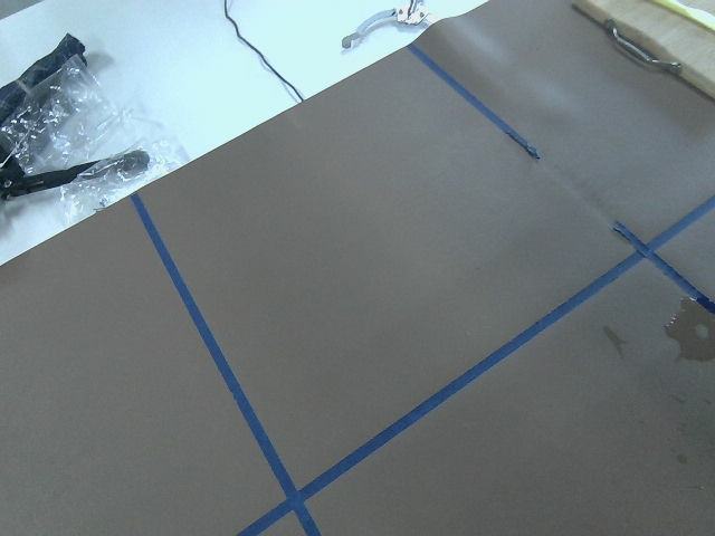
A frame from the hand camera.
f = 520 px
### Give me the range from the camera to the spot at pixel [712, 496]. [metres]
about 0.402 m

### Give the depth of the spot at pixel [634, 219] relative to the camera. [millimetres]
about 530 mm

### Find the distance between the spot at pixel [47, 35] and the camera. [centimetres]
about 96.9 cm

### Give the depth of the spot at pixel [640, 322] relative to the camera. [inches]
about 18.8 in

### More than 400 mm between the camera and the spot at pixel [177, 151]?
yes

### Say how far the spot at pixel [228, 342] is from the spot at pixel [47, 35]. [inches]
about 32.5 in

